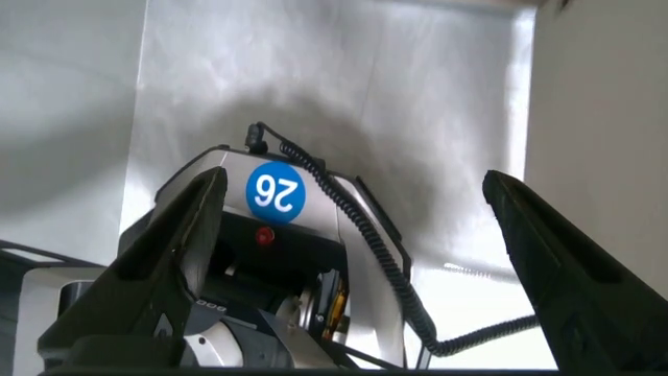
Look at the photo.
When you look at this picture and think about how far things are from the camera, which would you say is nearer, the point at <498, 64> or the point at <49, 237>?
Answer: the point at <498, 64>
When you look at this picture and think about how far things are from the camera, which would you say is nearer, the point at <112, 85> or the point at <333, 36>?
Answer: the point at <333, 36>
How far are the point at <498, 64> and the point at <97, 104> from each other? No need to be exact. Say it as you would aloud.
Answer: thirty-two inches
Along the viewing direction, how far away is the point at <97, 104>? No need to be exact. Say it as you would aloud.
Answer: twenty-nine inches
Where along the depth axis is the point at <378, 181>, counting from the camera? No need to be exact. Say it as you would aloud.
Answer: twenty-eight inches
Work out how far the point at <458, 238> is from the camera's viewpoint. No need to be exact. Say it as you would aloud.
Answer: twenty-seven inches
